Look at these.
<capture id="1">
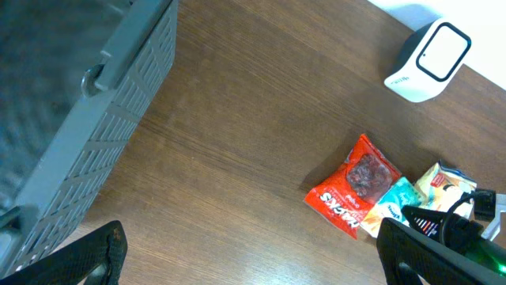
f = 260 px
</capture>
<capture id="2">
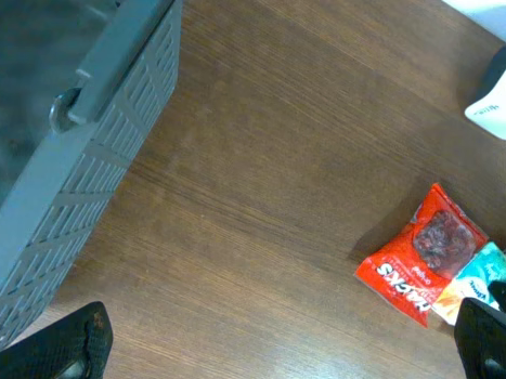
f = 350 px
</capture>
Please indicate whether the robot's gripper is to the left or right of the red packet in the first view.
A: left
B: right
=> A
